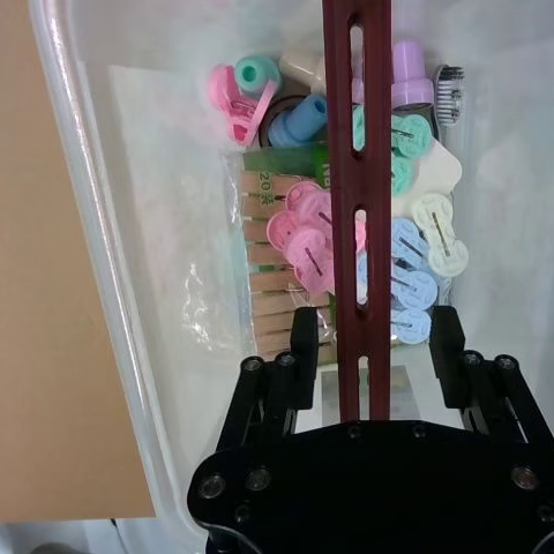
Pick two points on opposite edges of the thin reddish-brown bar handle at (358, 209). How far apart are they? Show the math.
Real size ≈ 1.9 cm
Opposite edges: (332, 210), (390, 209)
Apparent size = sqrt((390 - 332)^2 + (210 - 209)^2) = 58 px
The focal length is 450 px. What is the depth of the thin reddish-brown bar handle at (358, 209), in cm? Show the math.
Distance from the camera = focal length * real size / apparent size = 450 * 1.9 / 58 = 14.7 cm
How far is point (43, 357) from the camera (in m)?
0.393
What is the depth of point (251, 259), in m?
0.285
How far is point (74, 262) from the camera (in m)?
0.364
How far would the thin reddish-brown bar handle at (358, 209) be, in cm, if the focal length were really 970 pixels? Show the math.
Distance from the camera = focal length * real size / apparent size = 970 * 1.9 / 58 = 31.8 cm
